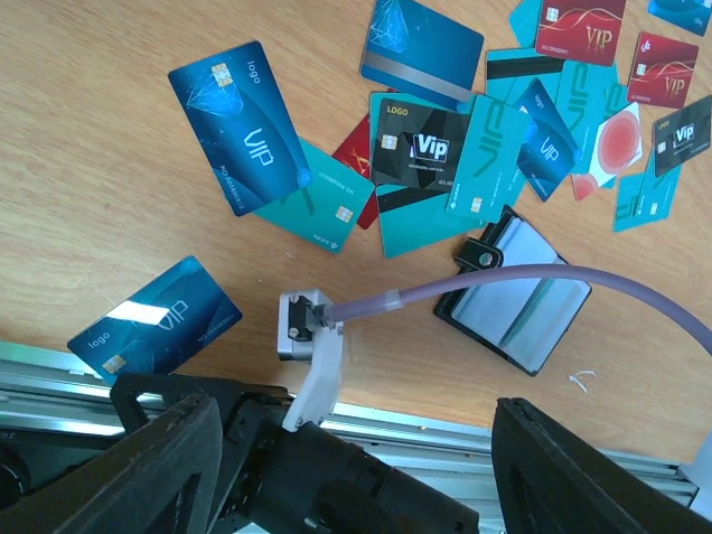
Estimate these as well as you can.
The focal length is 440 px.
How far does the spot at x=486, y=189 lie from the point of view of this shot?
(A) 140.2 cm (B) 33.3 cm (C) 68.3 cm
(B)
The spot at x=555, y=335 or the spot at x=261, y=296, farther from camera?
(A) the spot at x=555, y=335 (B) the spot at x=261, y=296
(A)
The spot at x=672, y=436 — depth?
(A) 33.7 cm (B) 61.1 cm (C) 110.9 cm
(B)
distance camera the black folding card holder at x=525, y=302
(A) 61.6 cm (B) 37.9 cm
(B)
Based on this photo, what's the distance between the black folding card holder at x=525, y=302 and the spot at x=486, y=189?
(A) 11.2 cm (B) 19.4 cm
(A)
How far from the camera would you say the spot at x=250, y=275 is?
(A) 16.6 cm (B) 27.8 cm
(B)
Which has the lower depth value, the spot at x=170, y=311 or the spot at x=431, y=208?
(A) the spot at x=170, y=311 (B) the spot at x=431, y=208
(A)
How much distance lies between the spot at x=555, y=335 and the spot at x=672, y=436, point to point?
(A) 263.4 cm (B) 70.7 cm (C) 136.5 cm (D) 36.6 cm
(D)
